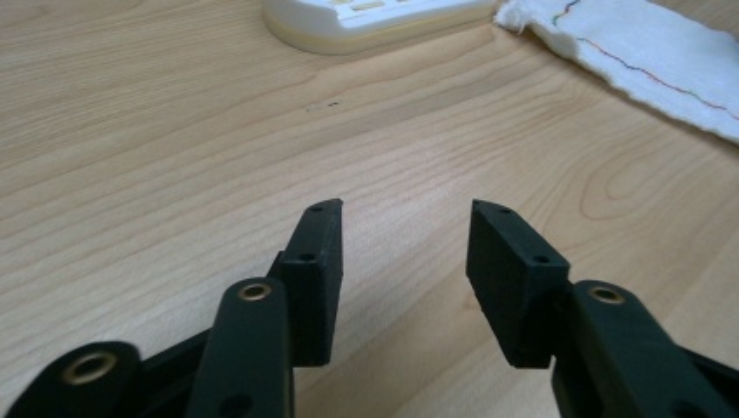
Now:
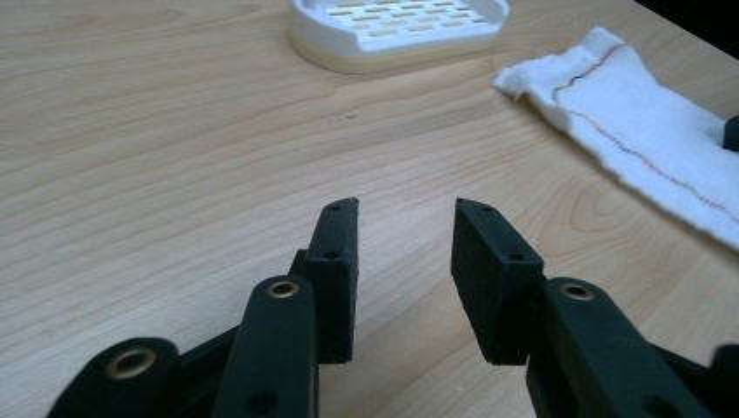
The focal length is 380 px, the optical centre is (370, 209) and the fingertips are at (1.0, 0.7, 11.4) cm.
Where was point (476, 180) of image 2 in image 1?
[474, 167]
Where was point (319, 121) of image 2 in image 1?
[298, 111]
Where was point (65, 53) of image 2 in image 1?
[16, 51]
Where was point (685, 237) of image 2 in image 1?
[710, 220]
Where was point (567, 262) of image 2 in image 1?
[576, 255]
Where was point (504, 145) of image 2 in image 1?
[505, 125]
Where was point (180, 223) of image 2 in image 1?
[143, 237]
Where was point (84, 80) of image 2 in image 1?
[37, 81]
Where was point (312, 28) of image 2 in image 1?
[287, 6]
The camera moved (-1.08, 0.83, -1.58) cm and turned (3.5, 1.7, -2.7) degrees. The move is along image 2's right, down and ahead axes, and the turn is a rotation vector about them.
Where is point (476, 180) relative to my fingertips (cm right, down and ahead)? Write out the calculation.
In image 1: (474, 167)
Lens distortion: small
Without the rotation = (474, 167) rotated by (-3.5, -1.7, 2.7) degrees = (463, 195)
Shift in y = 195 - 180 = 15 px
Pixels from centre = 195 - 209 = -14 px
Depth = (focal length * move down - pixels from centre * move ahead) / shift = (380 * 0.83 - (-14) * (-1.58)) / 15 = (315.4 - 22.12) / 15 = 293.28 / 15 = 19.6 cm
Right of the camera = (x - centre x) * depth / focal length = (476 - 370) * 19.6 / 380 = 5.5 cm
Down from the camera = (y - centre y) * depth / focal length = (180 - 209) * 19.6 / 380 = -1.5 cm
Offset = (right, down, depth) - fingertips = (5.5, -1.5, 19.6) - (1.0, 0.7, 11.4) = (4.5, -2.2, 8.2) cm
Is that point where the fingertips would close? no
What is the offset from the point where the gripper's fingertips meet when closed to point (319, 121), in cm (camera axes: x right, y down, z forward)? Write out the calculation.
In image 1: (298, 111)
Lens distortion: small
Without the rotation = (298, 111) rotated by (-3.5, -1.7, 2.7) degrees = (291, 131)
Shift in x = 291 - 319 = -28 px
Pixels from centre = 291 - 370 = -79 px
Depth = (focal length * move right - pixels from centre * move ahead) / shift = (380 * (-1.08) - (-79) * (-1.58)) / (-28) = (-410.4 - 124.82) / (-28) = -535.22 / (-28) = 19.1 cm
Right of the camera = (x - centre x) * depth / focal length = (319 - 370) * 19.1 / 380 = -2.6 cm
Down from the camera = (y - centre y) * depth / focal length = (121 - 209) * 19.1 / 380 = -4.4 cm
Offset = (right, down, depth) - fingertips = (-2.6, -4.4, 19.1) - (1.0, 0.7, 11.4) = (-3.6, -5.1, 7.7) cm
Is that point where the fingertips would close? no
